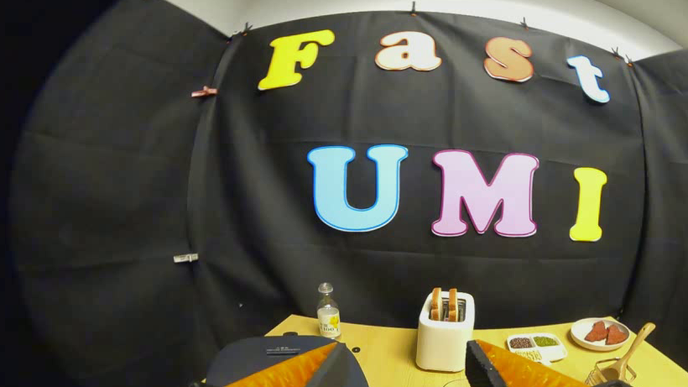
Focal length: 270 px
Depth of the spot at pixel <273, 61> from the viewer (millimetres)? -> 1013 millimetres
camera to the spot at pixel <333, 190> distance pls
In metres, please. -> 0.883 metres
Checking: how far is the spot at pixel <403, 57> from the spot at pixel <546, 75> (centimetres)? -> 53.2 centimetres
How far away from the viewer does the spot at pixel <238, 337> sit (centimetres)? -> 87.5 centimetres
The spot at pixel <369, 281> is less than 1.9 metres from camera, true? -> yes
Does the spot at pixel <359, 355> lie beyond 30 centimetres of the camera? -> yes
